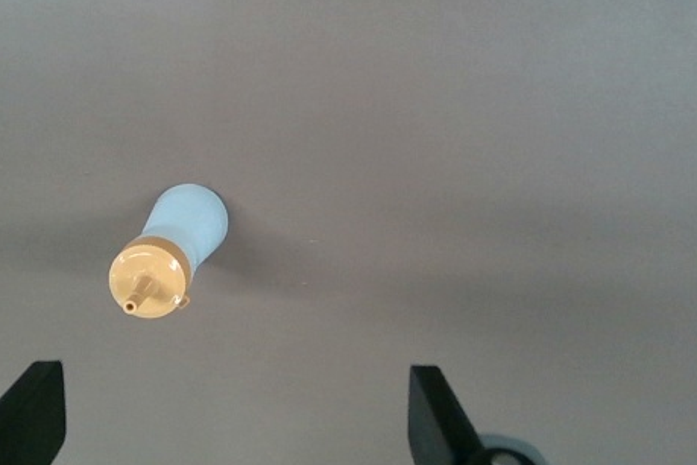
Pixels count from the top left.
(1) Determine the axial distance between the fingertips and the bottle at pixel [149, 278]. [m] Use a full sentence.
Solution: Depth-wise, along the approach, the bottle at pixel [149, 278] lies in front of the fingers by 0.225 metres.
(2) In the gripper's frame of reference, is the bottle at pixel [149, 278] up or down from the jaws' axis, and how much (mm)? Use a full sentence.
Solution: The TCP, moving up or down in the gripper's own frame to center on the bottle at pixel [149, 278], needs to go 43 millimetres down.
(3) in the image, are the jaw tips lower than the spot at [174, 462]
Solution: No.
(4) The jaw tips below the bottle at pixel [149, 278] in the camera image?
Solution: Yes.
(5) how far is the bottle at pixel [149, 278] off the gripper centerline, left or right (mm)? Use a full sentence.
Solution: With respect to the gripper tips, the lateral displacement of the bottle at pixel [149, 278] is 74 millimetres to the left.
